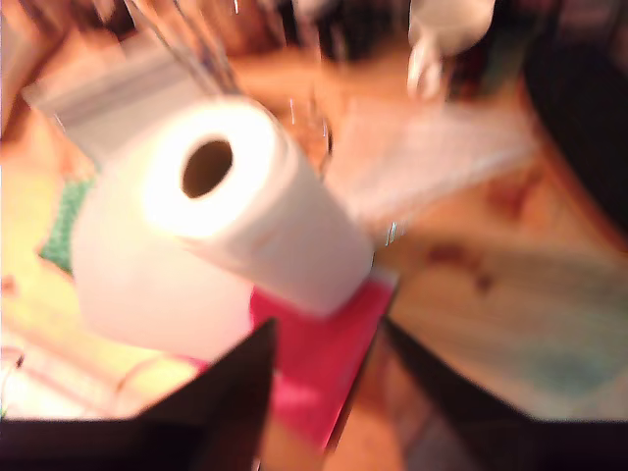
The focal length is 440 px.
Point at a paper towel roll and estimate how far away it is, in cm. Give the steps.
Position in the image: (232, 186)
Edge pixels: (222, 266), (298, 149)
Span in pixels = sqrt((298 - 222)**2 + (266 - 149)**2) = 140 px
Physical span ~ 8.5 cm
Distance from the camera = focal length * physical span / span in pixels = 440 * 8.5 / 140 = 26.7 cm
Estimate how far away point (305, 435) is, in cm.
39.7
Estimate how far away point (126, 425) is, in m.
0.057
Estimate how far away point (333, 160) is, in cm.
50.1
